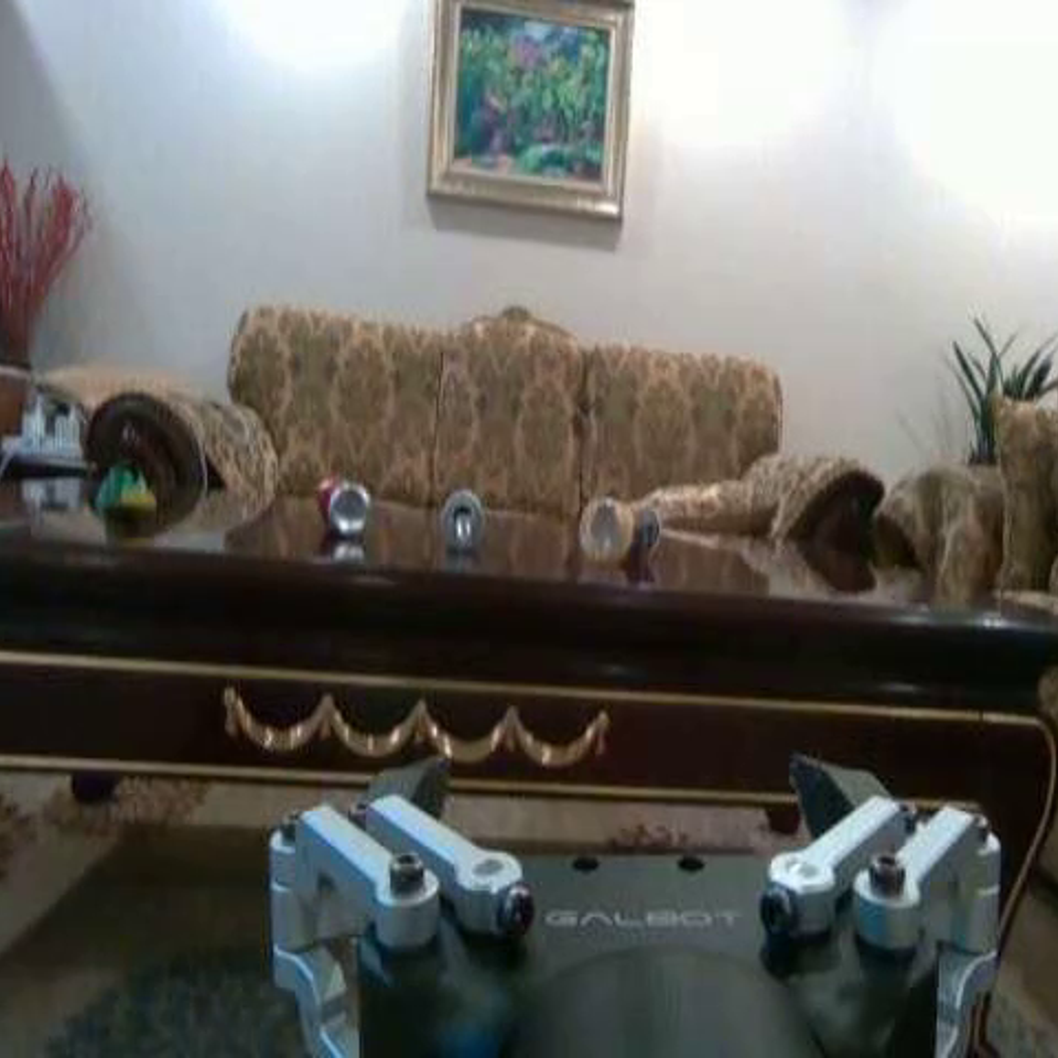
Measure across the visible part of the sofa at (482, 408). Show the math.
Real size ≈ 203.3 cm
Edges: (230, 388), (779, 432)
Size in the image = √((779 − 230)² + (432 − 388)²) = 551 px
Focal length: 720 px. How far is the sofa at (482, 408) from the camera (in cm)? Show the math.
Depth = focal length × real size / size in the image = 720 × 203.3 / 551 = 265.7 cm
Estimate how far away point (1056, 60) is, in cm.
311.7
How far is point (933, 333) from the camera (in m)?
3.137
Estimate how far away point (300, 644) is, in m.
0.860
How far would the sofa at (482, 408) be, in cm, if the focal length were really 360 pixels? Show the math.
Depth = focal length × real size / size in the image = 360 × 203.3 / 551 = 132.8 cm
